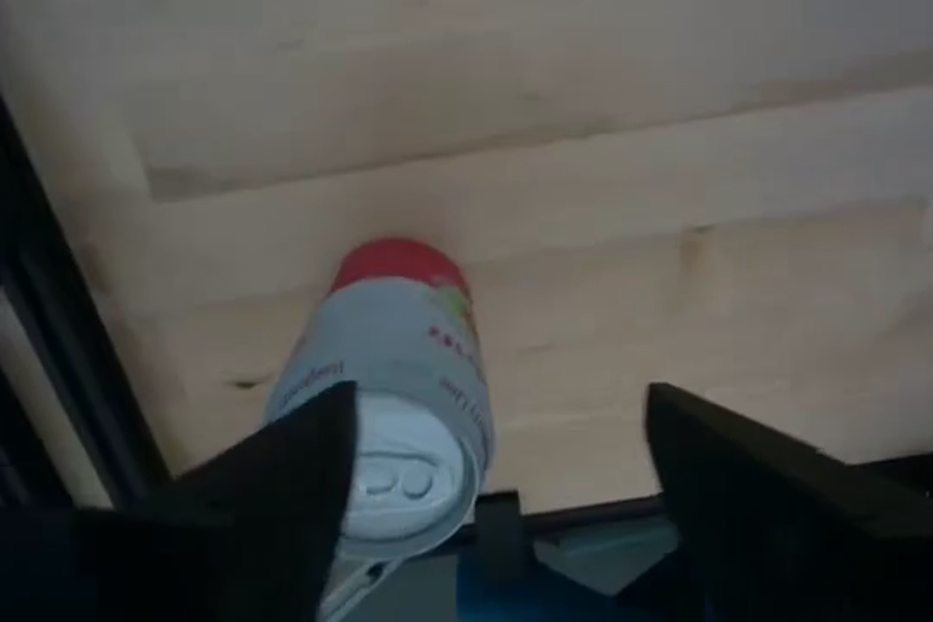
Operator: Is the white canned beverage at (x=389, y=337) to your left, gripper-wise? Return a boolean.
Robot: True
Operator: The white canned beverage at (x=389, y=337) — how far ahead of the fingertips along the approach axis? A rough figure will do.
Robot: 0.05 metres.
